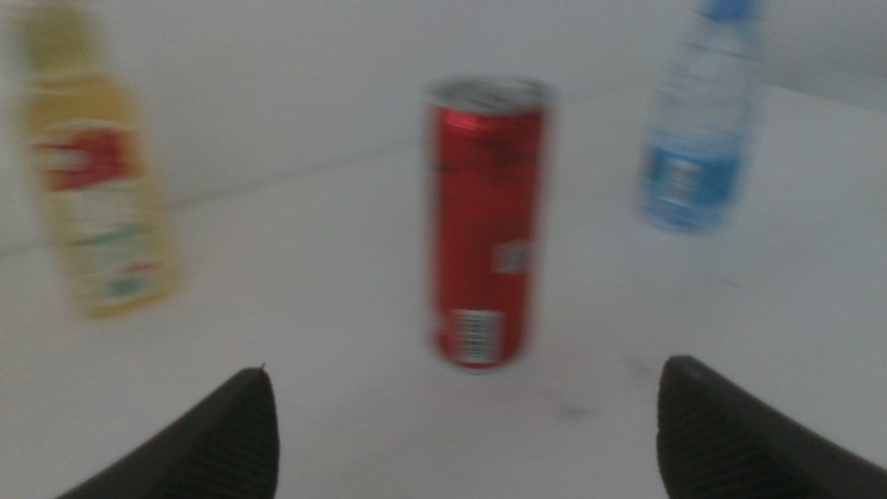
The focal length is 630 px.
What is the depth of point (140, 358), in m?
0.361
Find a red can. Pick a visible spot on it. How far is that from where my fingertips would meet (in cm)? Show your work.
Where the fingertips would meet: at (470, 404), depth ≈ 11.9 cm
Red can: at (491, 110), depth ≈ 26.6 cm
Ahead = object depth - fingertip depth = 26.6 - 11.9 = 14.7 cm
Right of the fingertips ≈ 1.4 cm
Down from the fingertips ≈ -8.9 cm
Total distance = √(ahead² + right² + down²) = √(14.7² + 1.4² + (-8.9)²) = 17.2 cm
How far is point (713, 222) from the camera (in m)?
0.448
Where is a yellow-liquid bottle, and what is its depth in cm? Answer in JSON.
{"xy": [88, 153], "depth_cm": 33.7}
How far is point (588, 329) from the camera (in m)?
0.362
